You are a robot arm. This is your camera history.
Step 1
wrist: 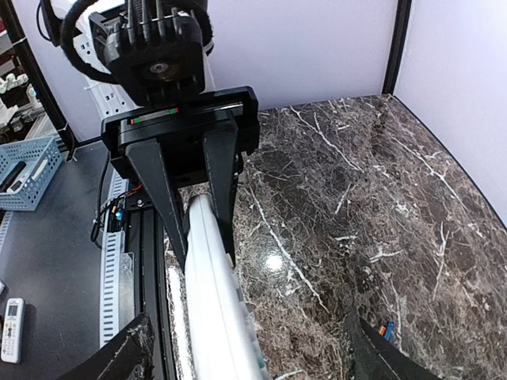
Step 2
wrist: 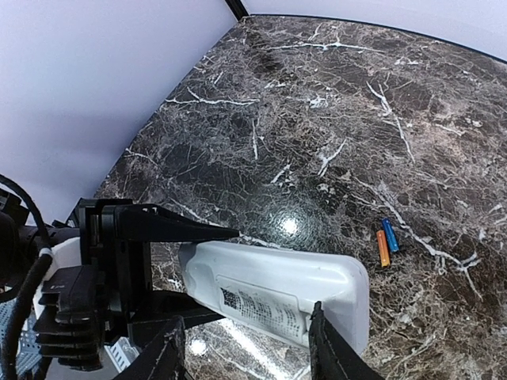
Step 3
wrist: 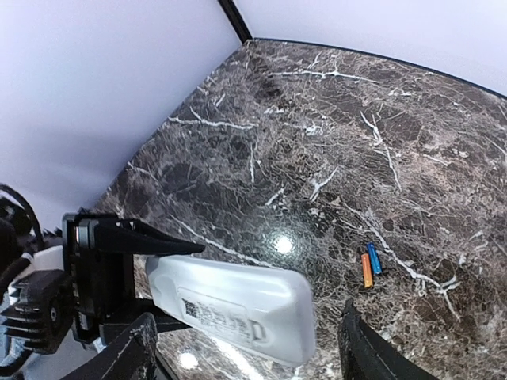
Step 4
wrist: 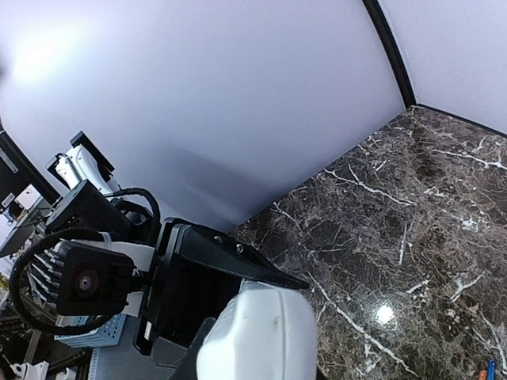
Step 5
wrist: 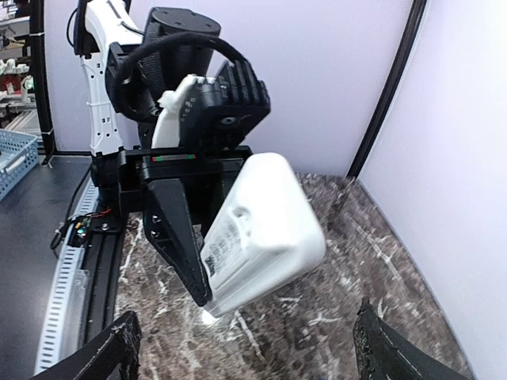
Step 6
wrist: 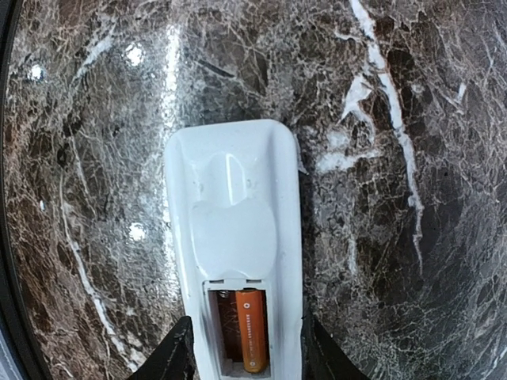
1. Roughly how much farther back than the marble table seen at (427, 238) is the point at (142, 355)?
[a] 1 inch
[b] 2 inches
a
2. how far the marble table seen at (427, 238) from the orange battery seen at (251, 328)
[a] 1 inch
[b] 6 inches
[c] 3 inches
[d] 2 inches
c
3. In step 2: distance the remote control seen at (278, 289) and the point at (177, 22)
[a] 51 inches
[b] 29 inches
b
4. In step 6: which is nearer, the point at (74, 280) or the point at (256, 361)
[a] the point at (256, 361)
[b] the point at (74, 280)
a
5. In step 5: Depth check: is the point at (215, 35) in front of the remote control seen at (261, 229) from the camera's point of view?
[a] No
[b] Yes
a
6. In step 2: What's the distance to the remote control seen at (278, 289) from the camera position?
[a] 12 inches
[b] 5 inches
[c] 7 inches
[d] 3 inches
b
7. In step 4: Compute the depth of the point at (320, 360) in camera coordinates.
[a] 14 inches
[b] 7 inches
a
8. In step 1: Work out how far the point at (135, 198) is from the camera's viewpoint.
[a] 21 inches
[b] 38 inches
a
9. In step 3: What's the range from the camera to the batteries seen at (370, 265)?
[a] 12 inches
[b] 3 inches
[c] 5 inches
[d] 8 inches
a
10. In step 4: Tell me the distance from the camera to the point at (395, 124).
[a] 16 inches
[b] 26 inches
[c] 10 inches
b
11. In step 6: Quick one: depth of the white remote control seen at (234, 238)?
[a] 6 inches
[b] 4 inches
b
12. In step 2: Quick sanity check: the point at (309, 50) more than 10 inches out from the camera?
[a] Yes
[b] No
a
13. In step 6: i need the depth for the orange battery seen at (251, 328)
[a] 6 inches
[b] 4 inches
b
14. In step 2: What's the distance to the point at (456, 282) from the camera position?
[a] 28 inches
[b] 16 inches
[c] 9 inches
c
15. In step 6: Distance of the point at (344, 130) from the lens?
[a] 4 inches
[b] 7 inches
a
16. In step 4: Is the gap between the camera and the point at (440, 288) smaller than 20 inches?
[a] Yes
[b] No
a
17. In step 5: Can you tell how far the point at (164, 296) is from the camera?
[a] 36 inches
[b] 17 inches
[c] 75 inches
b
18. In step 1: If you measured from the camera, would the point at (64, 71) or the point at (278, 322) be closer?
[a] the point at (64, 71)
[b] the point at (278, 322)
b
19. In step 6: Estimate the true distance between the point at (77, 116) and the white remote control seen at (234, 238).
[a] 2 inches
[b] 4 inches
b
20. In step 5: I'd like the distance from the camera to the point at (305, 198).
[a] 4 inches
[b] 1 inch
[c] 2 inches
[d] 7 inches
a
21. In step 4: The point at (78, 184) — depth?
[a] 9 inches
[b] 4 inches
a
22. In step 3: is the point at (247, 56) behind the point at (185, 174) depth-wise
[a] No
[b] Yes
b
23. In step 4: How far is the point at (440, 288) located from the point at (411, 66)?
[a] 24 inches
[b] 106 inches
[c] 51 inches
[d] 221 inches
a
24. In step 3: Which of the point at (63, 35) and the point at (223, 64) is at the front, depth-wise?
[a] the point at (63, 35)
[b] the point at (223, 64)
a
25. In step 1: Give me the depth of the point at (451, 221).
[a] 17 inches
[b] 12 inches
a
